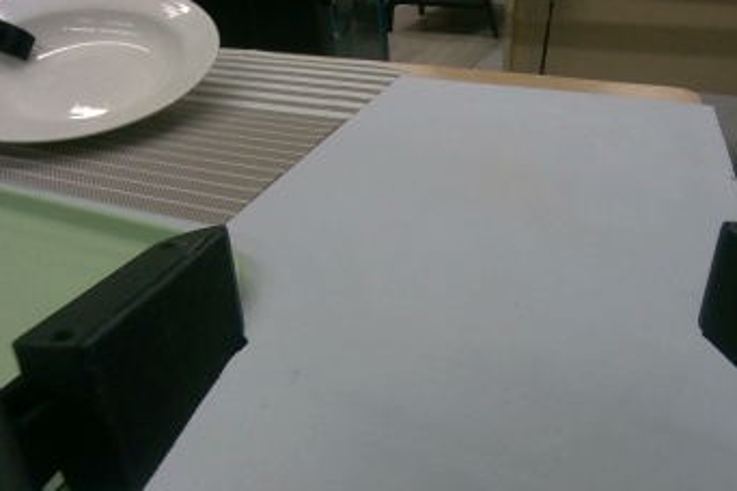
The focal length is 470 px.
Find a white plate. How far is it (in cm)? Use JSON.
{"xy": [123, 50], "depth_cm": 42.3}
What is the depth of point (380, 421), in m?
0.164
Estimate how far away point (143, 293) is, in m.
0.065
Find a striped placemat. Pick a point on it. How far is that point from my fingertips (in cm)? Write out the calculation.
Where the fingertips would meet: at (473, 276), depth ≈ 11.2 cm
Striped placemat: at (182, 166), depth ≈ 31.3 cm
Forward = object depth − fingertip depth = 31.3 − 11.2 = 20.1 cm
Right of the fingertips ≈ -18.0 cm
Down from the fingertips ≈ -6.2 cm
Distance = √(forward² + right² + down²) = √(20.1² + (-18.0)² + (-6.2)²) = 27.7 cm
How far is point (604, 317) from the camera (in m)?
0.199
